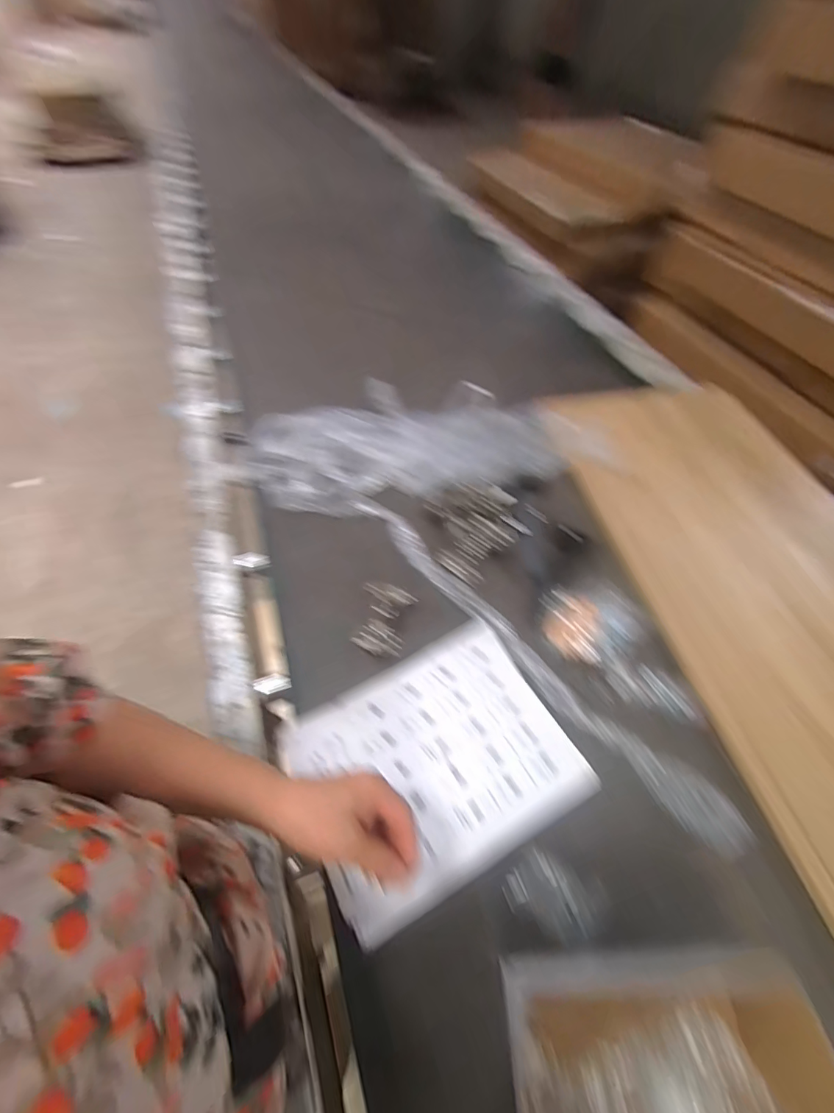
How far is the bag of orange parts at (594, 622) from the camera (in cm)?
56.5
